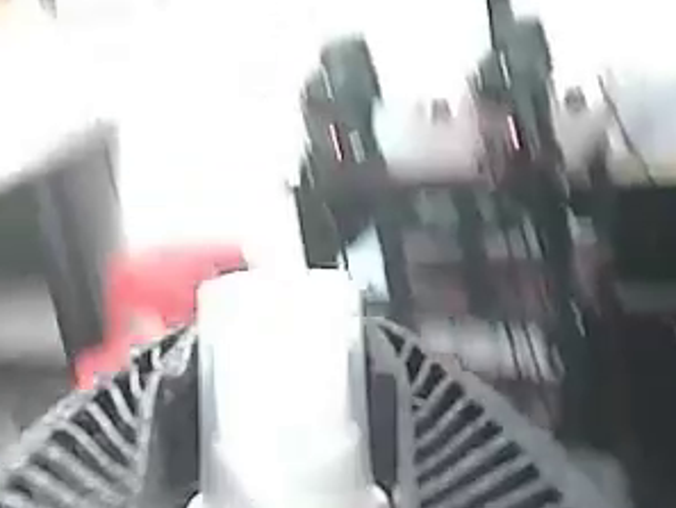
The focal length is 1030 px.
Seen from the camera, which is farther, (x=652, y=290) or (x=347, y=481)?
(x=652, y=290)

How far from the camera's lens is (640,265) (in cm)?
162.4

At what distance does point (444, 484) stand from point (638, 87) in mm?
1724

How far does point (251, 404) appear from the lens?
0.124 m

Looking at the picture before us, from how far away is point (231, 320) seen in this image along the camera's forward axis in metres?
0.125

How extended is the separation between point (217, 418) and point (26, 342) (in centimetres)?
210.8

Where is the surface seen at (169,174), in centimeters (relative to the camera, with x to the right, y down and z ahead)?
(-34.8, -16.4, 212.4)

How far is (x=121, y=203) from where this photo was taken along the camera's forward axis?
2.189m

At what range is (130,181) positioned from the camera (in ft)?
7.094

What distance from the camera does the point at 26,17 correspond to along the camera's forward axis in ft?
6.970

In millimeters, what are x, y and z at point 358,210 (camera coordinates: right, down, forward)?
(33, -70, 1677)

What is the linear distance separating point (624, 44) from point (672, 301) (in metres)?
0.417

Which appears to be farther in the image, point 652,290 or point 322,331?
point 652,290

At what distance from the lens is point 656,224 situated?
5.220 ft

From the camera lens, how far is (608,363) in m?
1.646

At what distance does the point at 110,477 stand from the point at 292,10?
1.850 metres

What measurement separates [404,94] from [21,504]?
1780 mm

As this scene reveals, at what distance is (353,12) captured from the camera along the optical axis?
6.037ft

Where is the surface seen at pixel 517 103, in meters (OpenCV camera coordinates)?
(0.263, -0.220, 1.499)

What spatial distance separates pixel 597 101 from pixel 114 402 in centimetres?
165.3
